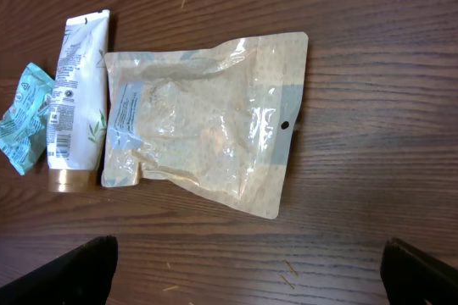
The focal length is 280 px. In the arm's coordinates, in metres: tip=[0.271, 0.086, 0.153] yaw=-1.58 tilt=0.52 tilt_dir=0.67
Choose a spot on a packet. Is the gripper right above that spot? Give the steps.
Packet: pixel (204, 109)
Spot straight below the gripper: (309, 185)
Error right in the image ≈ -0.100 m
Error up in the image ≈ 0.071 m
Image right, in the arm's axes = (cos(yaw), sin(yaw)) = (cos(-1.58), sin(-1.58)) = (-0.009, -1.000)
Image up, in the arm's axes = (-sin(yaw), cos(yaw)) = (1.000, -0.009)
Move = error right × image right + error up × image up = -0.100 × (-0.009, -1.000) + 0.071 × (1.000, -0.009) = (0.072, 0.099) m
Goal = tip + move = (0.271, 0.086) + (0.072, 0.099) = (0.343, 0.185) m
Distance to move = √(0.072² + 0.099²) = 0.122 m
Lined up (within 0.02 m)? 0.122 ≥ 0.02, so no
